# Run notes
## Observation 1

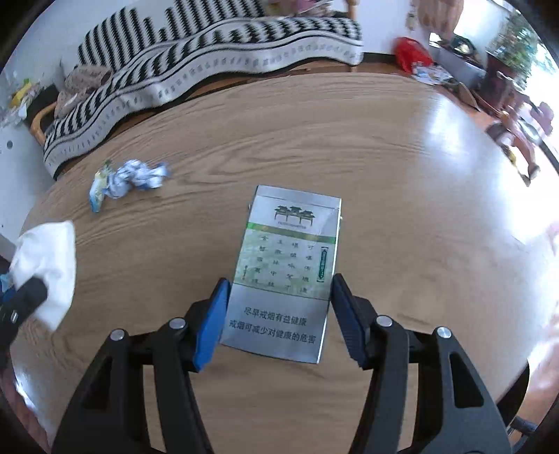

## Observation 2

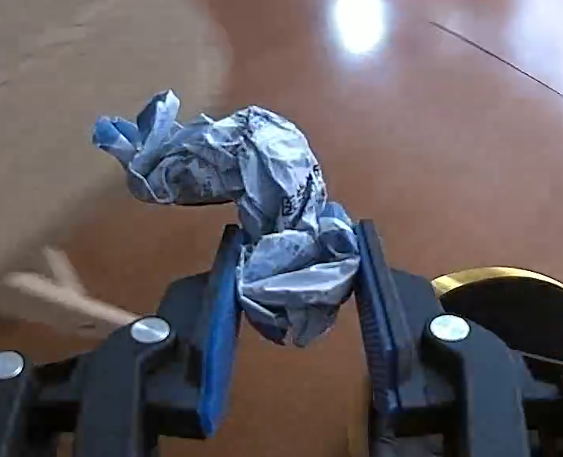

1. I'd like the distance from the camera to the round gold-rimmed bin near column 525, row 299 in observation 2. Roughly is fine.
40cm.
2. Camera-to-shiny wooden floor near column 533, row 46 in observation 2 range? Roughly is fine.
87cm.
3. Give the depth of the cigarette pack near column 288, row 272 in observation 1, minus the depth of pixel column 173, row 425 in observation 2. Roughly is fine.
5cm.
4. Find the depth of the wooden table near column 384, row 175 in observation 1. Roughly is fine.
20cm.
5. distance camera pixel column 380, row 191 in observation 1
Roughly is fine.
19cm.
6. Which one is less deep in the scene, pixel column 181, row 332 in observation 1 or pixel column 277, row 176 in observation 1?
Pixel column 181, row 332 in observation 1.
